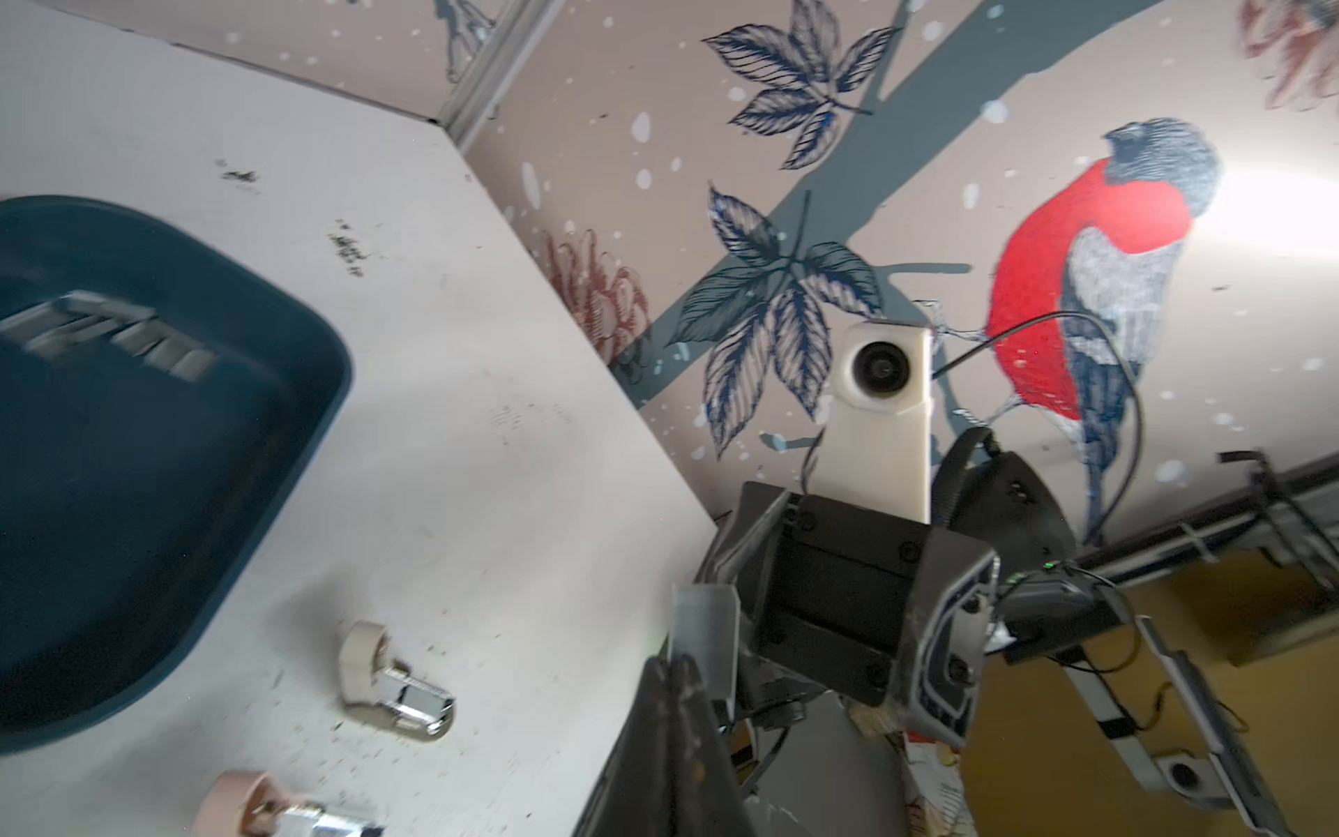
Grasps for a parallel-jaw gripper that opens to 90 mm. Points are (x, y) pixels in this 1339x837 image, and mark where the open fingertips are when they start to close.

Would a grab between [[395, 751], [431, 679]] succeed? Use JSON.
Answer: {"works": true}

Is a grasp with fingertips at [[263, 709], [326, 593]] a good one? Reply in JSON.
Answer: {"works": false, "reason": "slips"}

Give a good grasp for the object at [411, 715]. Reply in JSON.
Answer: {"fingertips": [[334, 727], [383, 614]]}

